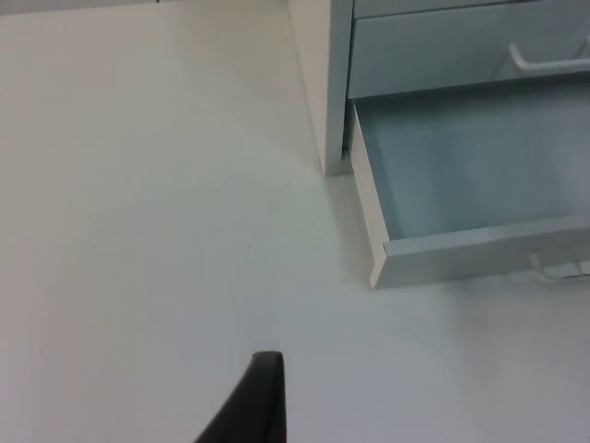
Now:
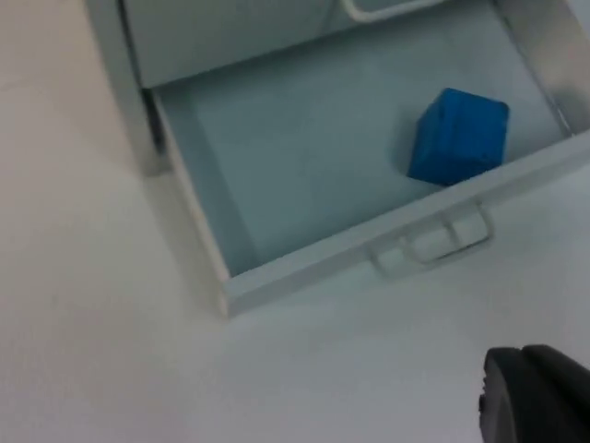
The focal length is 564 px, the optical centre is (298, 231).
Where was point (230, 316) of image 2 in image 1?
[378, 287]
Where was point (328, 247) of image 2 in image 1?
[472, 236]
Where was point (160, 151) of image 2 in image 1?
[344, 156]
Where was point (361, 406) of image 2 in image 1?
[478, 384]
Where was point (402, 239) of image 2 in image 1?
[535, 255]
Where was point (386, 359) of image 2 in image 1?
[506, 352]
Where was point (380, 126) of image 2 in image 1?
[528, 167]
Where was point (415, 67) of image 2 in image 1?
[566, 125]
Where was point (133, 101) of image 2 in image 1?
[340, 107]
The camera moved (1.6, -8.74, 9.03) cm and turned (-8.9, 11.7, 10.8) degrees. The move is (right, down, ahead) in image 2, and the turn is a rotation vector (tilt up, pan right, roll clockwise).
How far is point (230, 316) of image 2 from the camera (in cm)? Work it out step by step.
Match in image 1: (378, 287)
Lens distortion: small
Corrected for the turn = (378, 287) rotated by (8.9, -11.7, -10.8) degrees = (263, 194)
Disparity in y = 194 − 316 = -122 px
Pixels from centre = 194 − 231 = -37 px
Depth = (focal length × move down − pixels from centre × move ahead) ÷ disparity = (564 × (-8.74) − (-37) × 9.03) ÷ (-122) = (-4929.36 − (-334.11)) ÷ (-122) = -4595.25 ÷ (-122) = 37.7 cm
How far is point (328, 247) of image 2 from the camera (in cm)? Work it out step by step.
Match in image 1: (472, 236)
Lens distortion: small
Corrected for the turn = (472, 236) rotated by (8.9, -11.7, -10.8) degrees = (344, 128)
Disparity in y = 128 − 247 = -119 px
Pixels from centre = 128 − 231 = -103 px
Depth = (focal length × move down − pixels from centre × move ahead) ÷ disparity = (564 × (-8.74) − (-103) × 9.03) ÷ (-119) = (-4929.36 − (-930.09)) ÷ (-119) = -3999.27 ÷ (-119) = 33.6 cm
